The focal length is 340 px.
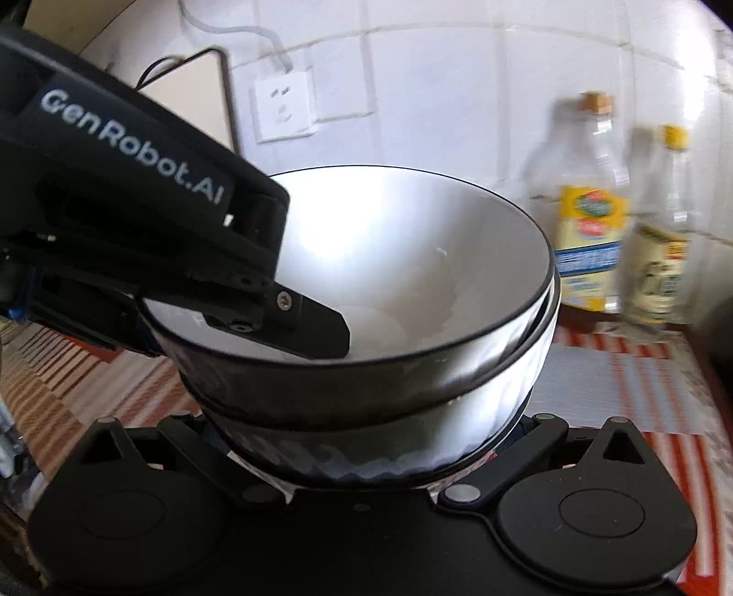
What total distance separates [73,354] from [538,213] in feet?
2.24

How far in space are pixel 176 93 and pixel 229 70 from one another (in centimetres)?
10.3

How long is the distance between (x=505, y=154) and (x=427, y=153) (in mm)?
90

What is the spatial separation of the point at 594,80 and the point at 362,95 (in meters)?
0.27

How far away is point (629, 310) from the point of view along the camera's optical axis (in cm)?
29.7

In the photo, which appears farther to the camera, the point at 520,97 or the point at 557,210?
the point at 557,210

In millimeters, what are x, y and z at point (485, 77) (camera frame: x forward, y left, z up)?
(279, -136, 258)

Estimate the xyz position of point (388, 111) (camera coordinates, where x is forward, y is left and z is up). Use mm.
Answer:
(342, -34, 239)

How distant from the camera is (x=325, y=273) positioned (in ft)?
0.56

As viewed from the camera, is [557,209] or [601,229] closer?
[601,229]

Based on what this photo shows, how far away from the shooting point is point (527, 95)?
272 millimetres

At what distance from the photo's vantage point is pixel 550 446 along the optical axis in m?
0.07

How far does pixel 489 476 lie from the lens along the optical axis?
0.06m

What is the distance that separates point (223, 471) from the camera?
0.06m

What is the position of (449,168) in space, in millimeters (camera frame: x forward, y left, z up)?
(355, -104, 171)

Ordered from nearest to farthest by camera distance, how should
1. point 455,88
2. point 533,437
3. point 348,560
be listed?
point 348,560, point 533,437, point 455,88

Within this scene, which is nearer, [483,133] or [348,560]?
[348,560]

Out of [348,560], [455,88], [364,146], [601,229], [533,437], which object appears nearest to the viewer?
[348,560]

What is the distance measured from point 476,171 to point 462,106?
7.7 cm

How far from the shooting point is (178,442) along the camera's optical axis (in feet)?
0.23

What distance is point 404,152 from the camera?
1.197 feet

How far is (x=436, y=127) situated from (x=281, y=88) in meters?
0.21

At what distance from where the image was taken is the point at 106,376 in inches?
13.93
